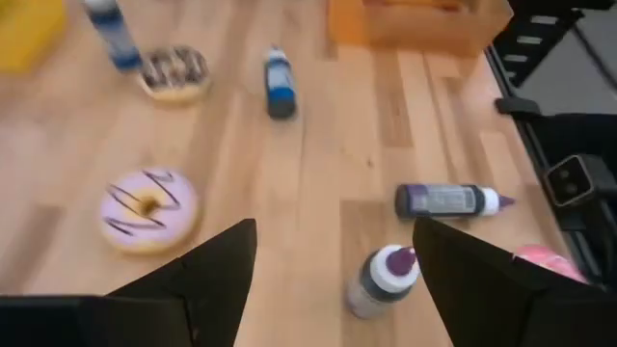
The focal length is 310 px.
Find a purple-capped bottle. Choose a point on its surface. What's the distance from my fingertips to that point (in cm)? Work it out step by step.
Where the fingertips would meet: pixel (339, 231), depth ~ 11.0 cm
Purple-capped bottle: pixel (422, 200), depth ~ 29.4 cm
Forward = object depth - fingertip depth = 29.4 - 11.0 = 18.4 cm
Right of the fingertips ~ 9.6 cm
Down from the fingertips ~ 0.4 cm
Total distance = sqrt(forward**2 + right**2 + down**2) = sqrt(18.4**2 + 9.6**2 + 0.4**2) = 20.8 cm
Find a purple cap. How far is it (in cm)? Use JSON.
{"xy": [401, 258], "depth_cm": 18.6}
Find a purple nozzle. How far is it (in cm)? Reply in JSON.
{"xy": [506, 201], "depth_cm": 31.5}
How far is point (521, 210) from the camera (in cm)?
33.5
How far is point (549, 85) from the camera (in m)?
1.868
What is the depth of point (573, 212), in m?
0.317
